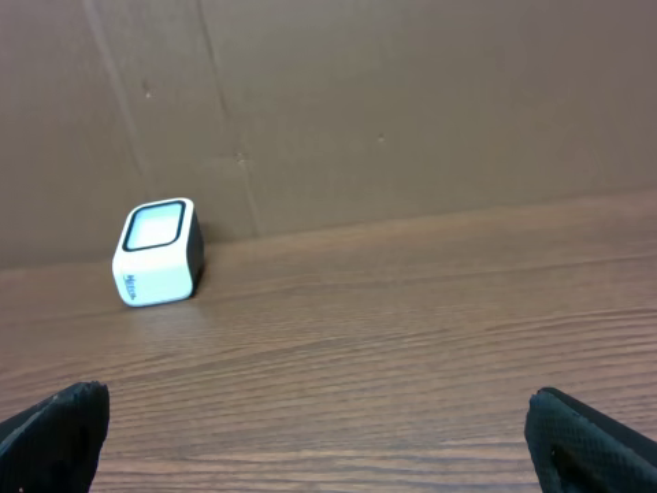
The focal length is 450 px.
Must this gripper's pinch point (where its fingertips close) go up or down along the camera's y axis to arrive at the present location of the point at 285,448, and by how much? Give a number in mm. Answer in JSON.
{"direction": "down", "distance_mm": 107}

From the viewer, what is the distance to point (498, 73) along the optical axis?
0.53 meters

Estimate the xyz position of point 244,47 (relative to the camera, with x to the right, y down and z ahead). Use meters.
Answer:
(-0.104, -0.245, 0.541)

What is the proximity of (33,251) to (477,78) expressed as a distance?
70.8 cm

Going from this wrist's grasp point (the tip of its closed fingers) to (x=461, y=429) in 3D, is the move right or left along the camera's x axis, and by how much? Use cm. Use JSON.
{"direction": "right", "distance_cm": 9.3}

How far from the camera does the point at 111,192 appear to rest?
642 mm

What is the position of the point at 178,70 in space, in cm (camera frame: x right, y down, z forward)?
(-19.1, -22.4, 55.8)

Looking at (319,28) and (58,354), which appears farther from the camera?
(319,28)

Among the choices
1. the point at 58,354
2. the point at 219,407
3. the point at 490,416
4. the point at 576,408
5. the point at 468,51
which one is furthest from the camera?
the point at 468,51

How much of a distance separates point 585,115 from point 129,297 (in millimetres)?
589

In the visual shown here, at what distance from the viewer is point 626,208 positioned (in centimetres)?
54.1

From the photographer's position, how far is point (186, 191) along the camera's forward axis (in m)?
0.63

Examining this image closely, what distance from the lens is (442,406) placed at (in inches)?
12.67

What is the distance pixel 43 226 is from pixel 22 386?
0.34 m

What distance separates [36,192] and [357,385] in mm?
585

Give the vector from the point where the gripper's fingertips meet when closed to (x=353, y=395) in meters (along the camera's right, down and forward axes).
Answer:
(0.022, 0.081, 0.250)

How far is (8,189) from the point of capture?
0.66 m

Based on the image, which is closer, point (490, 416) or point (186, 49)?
point (490, 416)

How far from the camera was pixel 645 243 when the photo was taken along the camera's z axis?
0.47 m

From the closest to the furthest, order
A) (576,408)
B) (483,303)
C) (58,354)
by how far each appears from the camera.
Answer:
(576,408) < (483,303) < (58,354)

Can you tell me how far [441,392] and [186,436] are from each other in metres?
0.20

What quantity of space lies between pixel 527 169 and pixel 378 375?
1.216 feet

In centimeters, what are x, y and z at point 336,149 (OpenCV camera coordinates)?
(1.0, -12.8, 58.8)

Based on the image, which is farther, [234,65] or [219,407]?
[234,65]

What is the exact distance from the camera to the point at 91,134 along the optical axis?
0.61 meters

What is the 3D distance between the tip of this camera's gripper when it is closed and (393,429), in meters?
0.24

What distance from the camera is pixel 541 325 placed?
382 millimetres
